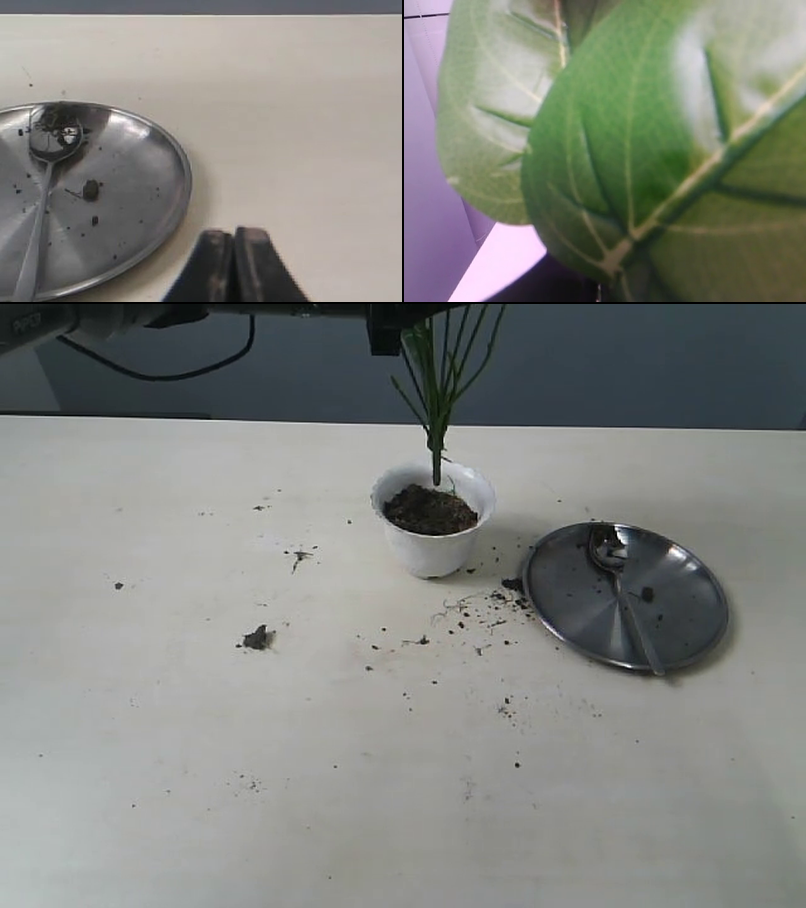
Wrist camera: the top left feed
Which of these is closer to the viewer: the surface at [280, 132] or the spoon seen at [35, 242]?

The spoon seen at [35, 242]

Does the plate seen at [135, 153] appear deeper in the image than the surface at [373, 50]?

No

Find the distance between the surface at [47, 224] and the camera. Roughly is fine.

39 cm

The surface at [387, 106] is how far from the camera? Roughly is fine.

52 cm

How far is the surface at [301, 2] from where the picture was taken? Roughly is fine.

91 cm

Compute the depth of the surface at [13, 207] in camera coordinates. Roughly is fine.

40 cm

